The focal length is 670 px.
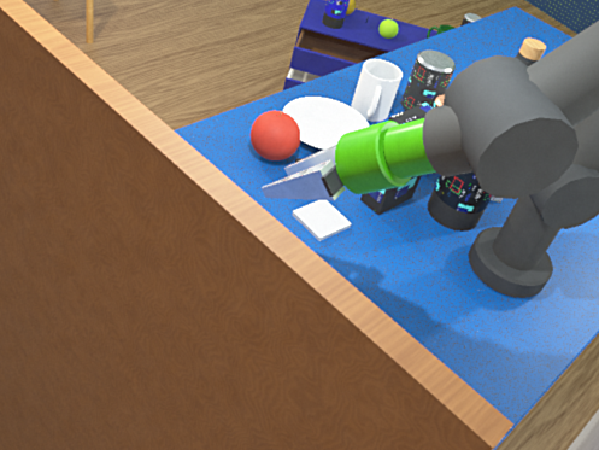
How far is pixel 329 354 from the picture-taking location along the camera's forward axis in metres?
0.38

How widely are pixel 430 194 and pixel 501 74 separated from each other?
52.6 cm

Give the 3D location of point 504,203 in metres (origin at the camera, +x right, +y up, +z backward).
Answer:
(0.353, 0.037, -1.165)

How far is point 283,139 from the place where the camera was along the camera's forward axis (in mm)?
1067

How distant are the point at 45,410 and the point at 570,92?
2.396 ft

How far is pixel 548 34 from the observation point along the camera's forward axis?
1.74 m

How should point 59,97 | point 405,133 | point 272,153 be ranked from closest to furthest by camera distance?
point 59,97 < point 405,133 < point 272,153

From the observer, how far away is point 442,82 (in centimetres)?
125.6

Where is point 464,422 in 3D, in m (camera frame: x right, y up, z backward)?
(0.079, -0.095, -0.324)

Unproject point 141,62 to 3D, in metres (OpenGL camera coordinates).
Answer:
(-0.651, 0.671, -2.775)

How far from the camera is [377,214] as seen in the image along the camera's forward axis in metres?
1.07

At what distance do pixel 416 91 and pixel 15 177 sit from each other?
83.9 cm

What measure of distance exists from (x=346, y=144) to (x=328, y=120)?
514 mm

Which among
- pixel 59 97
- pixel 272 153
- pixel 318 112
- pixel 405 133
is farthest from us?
pixel 318 112

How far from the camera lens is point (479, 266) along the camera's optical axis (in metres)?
1.00

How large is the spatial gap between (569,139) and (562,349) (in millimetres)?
447

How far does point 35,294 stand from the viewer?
2.351 feet

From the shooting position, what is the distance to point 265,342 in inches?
16.66

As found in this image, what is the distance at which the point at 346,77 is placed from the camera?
136.4 cm

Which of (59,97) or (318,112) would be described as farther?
(318,112)

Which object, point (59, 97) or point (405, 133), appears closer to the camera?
point (59, 97)

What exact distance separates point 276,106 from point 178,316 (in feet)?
2.61
